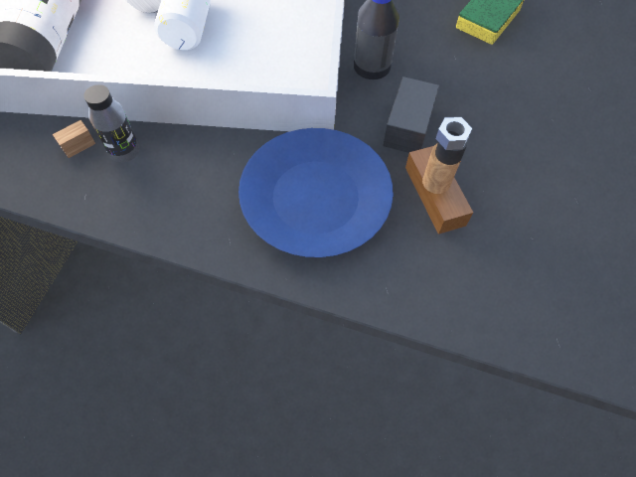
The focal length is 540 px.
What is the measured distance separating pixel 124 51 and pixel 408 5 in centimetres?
46.1

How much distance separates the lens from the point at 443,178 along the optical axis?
2.131 ft

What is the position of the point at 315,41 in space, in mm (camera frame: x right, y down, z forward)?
(-4, -309, 848)

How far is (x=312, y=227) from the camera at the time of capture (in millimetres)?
689

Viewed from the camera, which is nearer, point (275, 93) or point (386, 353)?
point (275, 93)

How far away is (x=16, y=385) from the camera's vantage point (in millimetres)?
1528

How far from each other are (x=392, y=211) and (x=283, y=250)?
6.17 inches

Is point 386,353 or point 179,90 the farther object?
point 386,353

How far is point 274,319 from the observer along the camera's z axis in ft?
5.34

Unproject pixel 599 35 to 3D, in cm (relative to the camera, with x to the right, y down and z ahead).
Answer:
(45.0, -32.4, 86.6)

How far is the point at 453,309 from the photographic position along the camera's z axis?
64.3 cm

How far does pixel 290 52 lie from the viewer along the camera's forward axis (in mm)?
836

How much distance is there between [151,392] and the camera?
1.52 m

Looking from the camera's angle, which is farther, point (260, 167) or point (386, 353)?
point (386, 353)

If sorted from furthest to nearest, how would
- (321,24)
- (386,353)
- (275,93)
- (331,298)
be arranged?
(386,353) → (321,24) → (275,93) → (331,298)

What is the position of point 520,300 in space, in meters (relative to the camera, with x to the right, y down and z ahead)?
(0.242, 0.074, 0.649)

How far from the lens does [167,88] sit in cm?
71.0

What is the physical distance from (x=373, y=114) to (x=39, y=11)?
0.49 metres

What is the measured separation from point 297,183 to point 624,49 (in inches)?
22.47

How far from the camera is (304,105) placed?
2.355 ft

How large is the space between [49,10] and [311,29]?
1.256 ft

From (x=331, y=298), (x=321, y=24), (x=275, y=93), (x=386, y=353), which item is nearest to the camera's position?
(x=331, y=298)

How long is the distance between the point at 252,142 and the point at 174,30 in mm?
213
